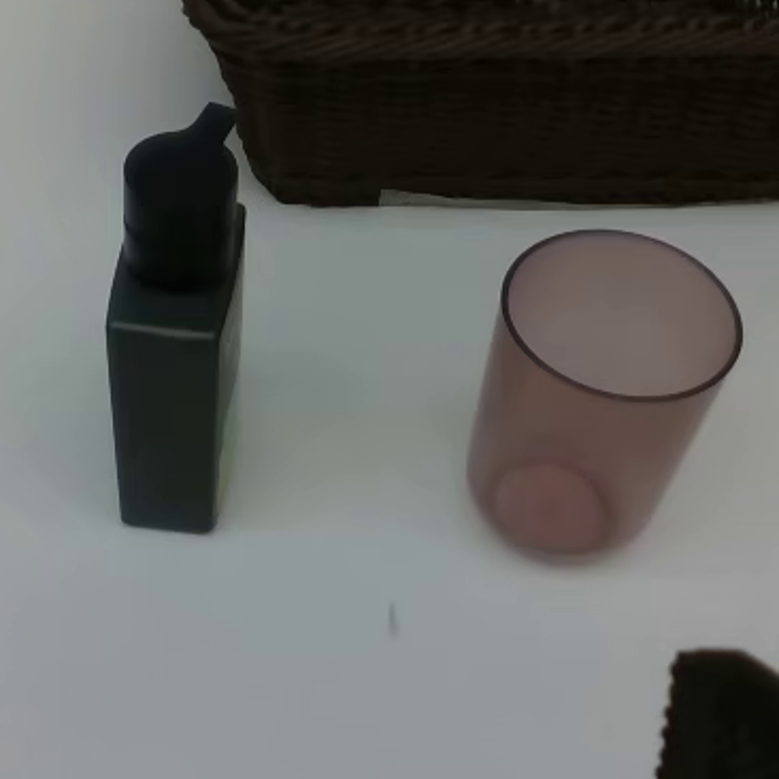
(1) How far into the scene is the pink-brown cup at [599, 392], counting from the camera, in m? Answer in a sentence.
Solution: Along the camera's viewing axis, the pink-brown cup at [599, 392] is 0.358m out.
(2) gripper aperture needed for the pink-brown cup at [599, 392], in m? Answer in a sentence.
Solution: The span of the pink-brown cup at [599, 392] from edge to edge is 0.063m.
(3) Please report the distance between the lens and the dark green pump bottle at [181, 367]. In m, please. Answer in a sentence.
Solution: The dark green pump bottle at [181, 367] is at a depth of 0.372m.
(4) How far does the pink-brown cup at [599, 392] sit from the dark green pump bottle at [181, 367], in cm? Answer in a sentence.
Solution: The real-world distance between the dark green pump bottle at [181, 367] and the pink-brown cup at [599, 392] is approximately 11.7cm.
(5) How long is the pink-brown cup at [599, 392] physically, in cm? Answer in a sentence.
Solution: In real life, the pink-brown cup at [599, 392] is about 10.9cm long.
